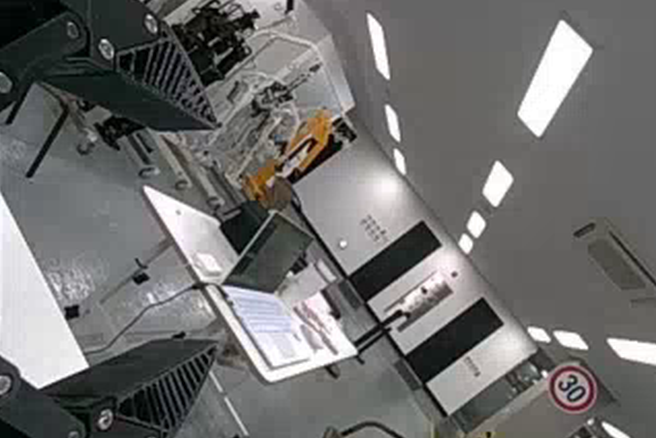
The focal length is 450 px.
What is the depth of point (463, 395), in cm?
923.0
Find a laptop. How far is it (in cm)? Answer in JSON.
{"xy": [279, 244], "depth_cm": 124.8}
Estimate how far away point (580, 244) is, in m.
4.416
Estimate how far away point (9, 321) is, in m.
0.407
